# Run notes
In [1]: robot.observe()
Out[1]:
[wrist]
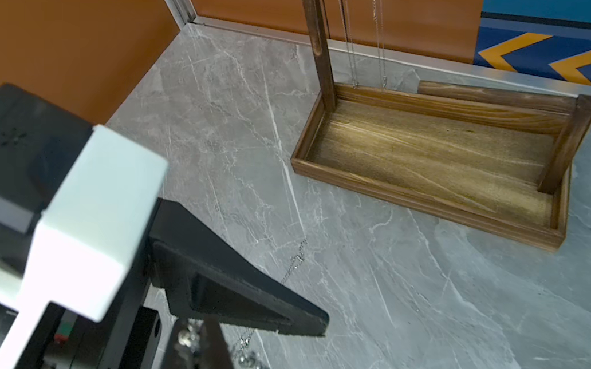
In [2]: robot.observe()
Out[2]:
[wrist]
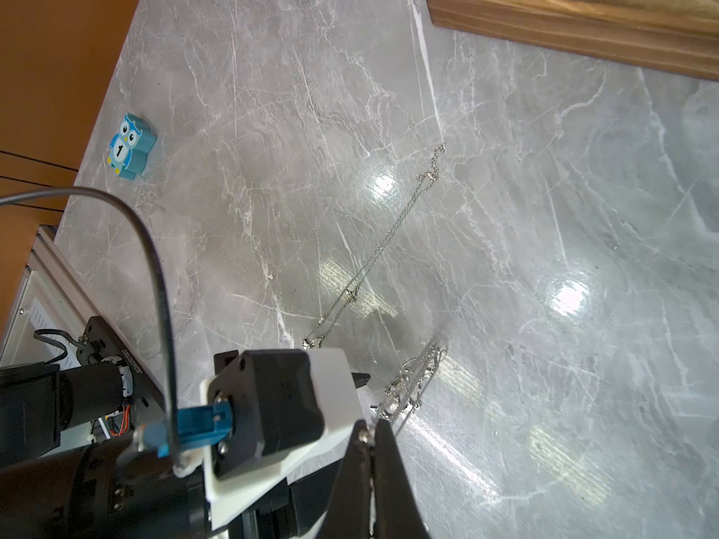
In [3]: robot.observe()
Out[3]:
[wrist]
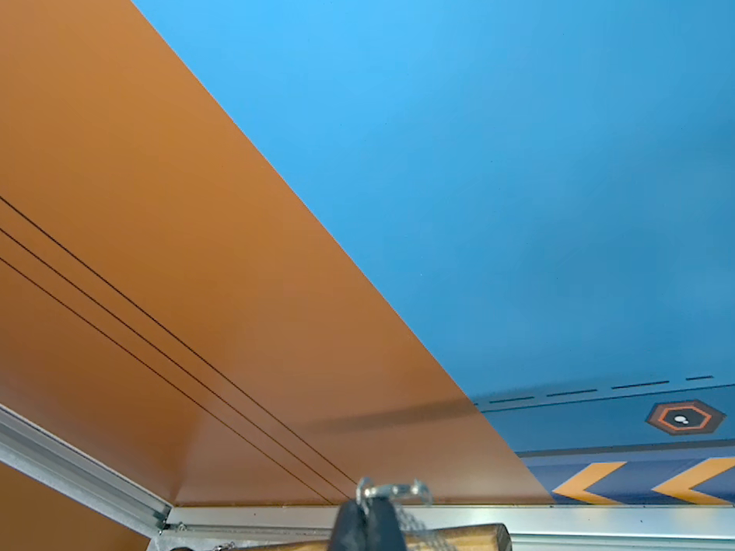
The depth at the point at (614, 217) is 10.3 in.
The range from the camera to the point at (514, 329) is 13.4 in.
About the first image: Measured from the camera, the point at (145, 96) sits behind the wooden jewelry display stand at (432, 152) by 7.0 in.
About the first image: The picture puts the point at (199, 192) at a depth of 25.1 in.
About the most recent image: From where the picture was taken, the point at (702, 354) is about 12.6 in away.
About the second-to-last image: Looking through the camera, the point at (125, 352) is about 16.5 in away.
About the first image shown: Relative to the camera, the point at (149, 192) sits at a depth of 3.5 in.
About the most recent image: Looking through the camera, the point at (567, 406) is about 15.4 in away.
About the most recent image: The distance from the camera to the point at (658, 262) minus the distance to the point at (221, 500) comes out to -19.4 in.
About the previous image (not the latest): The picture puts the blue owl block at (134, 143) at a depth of 15.7 in.
